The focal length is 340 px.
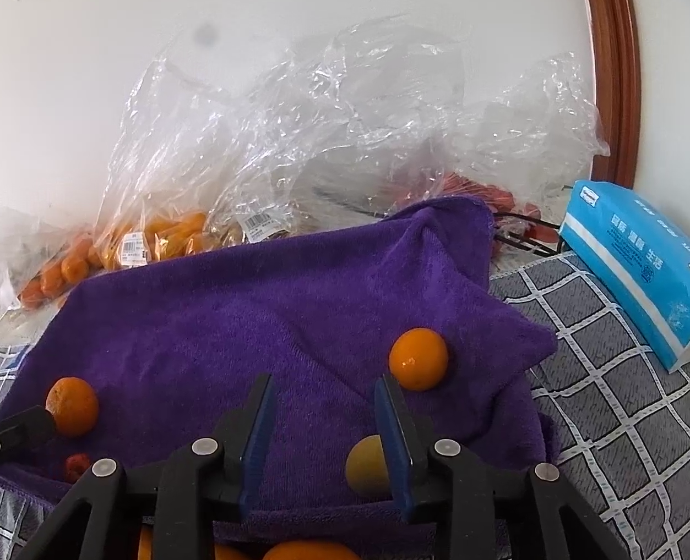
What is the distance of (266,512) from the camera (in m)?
0.100

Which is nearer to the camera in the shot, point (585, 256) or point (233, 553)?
point (233, 553)

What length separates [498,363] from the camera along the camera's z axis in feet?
0.459

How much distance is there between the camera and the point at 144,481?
5.9 centimetres

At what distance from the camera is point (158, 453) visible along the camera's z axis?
0.499 feet

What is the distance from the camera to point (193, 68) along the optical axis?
315 millimetres

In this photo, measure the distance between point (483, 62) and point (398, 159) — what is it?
0.228 metres

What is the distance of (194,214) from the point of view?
335mm

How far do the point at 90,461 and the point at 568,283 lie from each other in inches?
13.60

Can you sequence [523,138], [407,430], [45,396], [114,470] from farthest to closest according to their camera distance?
1. [523,138]
2. [45,396]
3. [407,430]
4. [114,470]

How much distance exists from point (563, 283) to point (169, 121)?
0.388 meters

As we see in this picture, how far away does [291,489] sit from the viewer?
13.5 centimetres

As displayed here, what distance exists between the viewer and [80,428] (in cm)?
15.0

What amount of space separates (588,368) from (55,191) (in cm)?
65.2

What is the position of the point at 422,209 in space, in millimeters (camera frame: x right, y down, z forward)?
(62, -56, 264)

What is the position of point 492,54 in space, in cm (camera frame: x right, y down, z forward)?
(18.7, -28.3, 32.6)

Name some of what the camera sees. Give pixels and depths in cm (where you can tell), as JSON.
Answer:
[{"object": "blue tissue pack", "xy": [650, 274]}, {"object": "white wall", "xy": [319, 5], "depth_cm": 29.1}, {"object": "grey checked cover", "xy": [650, 444]}]

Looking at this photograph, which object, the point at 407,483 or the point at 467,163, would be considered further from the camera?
the point at 467,163
